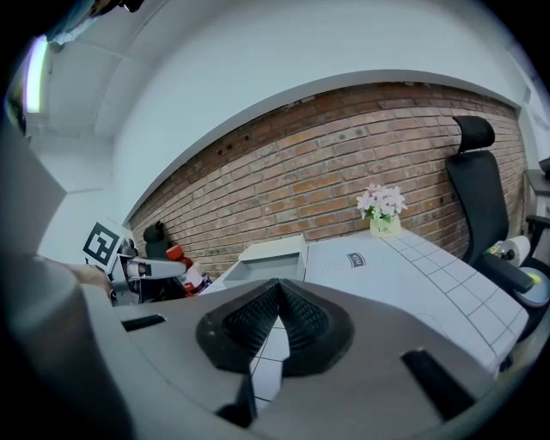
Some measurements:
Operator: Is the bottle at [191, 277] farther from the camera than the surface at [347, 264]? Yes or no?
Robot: no
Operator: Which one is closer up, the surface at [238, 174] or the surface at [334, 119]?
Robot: surface at [334, 119]
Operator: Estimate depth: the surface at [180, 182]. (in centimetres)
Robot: 84.2
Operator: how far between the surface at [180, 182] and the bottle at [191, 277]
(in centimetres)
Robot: 93.2
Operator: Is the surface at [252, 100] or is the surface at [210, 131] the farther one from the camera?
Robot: surface at [210, 131]
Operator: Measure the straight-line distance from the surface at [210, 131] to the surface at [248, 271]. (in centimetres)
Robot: 67.9
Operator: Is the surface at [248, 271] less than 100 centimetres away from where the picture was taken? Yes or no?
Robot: yes
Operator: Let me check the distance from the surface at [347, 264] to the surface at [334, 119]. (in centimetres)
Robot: 61.5
